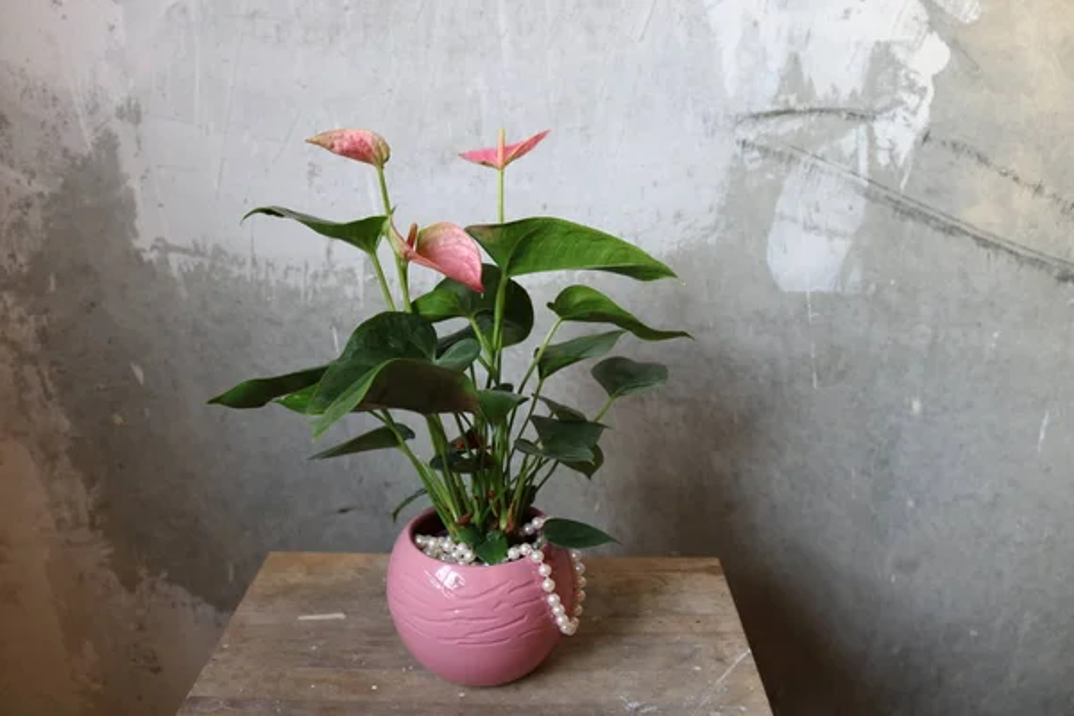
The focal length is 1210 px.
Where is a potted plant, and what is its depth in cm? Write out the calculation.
Pixel: (475, 414)
Edge pixels: (464, 156), (496, 682)
Size in pixels = √((496 − 464)² + (682 − 156)²) = 527 px
Actual size ≈ 38.2 cm
Distance = focal length × actual size / size in pixels = 1210 × 38.2 / 527 = 87.7 cm
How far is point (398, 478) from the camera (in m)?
1.216
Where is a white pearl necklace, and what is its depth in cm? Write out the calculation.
Pixel: (514, 555)
Edge pixels: (416, 536), (584, 593)
Size in pixels = √((584 − 416)² + (593 − 536)²) = 177 px
Actual size ≈ 13.2 cm
Distance = focal length × actual size / size in pixels = 1210 × 13.2 / 177 = 90.2 cm
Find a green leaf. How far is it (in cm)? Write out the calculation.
Pixel: (562, 249)
Edge pixels: (466, 230), (673, 272)
Size in pixels = √((673 − 466)² + (272 − 230)²) = 211 px
Actual size ≈ 13.9 cm
Distance = focal length × actual size / size in pixels = 1210 × 13.9 / 211 = 79.7 cm
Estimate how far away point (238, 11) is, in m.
1.068
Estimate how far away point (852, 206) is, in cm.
110.5
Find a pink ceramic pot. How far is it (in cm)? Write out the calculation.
Pixel: (473, 611)
Edge pixels: (389, 586), (559, 636)
Size in pixels = √((559 − 389)² + (636 − 586)²) = 177 px
Actual size ≈ 12.9 cm
Distance = focal length × actual size / size in pixels = 1210 × 12.9 / 177 = 88.2 cm
